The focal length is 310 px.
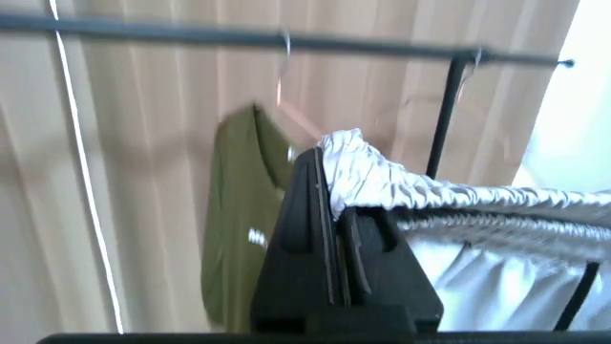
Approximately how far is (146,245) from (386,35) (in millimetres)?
695

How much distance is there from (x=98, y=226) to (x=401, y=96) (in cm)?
72.0

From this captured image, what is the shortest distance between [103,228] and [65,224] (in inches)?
2.48

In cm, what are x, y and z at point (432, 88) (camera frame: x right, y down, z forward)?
(33.3, -21.7, 79.4)

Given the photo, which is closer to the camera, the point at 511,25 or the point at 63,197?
the point at 63,197

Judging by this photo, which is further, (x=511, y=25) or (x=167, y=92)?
(x=511, y=25)

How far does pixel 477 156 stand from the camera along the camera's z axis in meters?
0.969

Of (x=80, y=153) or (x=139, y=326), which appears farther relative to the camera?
(x=139, y=326)

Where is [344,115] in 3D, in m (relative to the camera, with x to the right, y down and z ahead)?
(0.095, -0.134, 0.723)

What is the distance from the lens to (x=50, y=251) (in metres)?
0.590

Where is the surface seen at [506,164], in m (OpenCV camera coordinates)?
(0.689, -0.027, 1.043)

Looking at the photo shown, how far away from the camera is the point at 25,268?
59.9 centimetres

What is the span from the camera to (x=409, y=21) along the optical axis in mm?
666

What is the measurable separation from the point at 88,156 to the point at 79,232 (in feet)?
0.518

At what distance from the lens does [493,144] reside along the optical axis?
0.974 metres

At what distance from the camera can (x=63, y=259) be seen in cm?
60.2

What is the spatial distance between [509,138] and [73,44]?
1.149 m

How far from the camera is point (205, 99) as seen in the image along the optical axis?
589 mm

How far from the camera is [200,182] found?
0.663 m

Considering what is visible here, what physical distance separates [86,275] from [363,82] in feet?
2.366

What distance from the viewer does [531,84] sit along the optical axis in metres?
0.921
